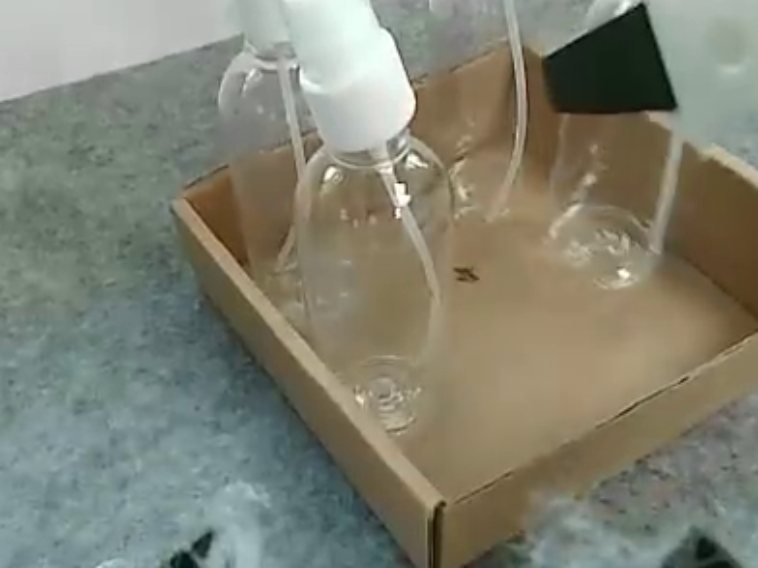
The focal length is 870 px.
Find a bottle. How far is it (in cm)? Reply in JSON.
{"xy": [376, 198], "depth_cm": 21.0}
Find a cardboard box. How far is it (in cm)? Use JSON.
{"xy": [573, 377], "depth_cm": 28.1}
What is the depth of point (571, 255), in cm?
31.2
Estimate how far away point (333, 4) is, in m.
0.174
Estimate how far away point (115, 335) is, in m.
0.322
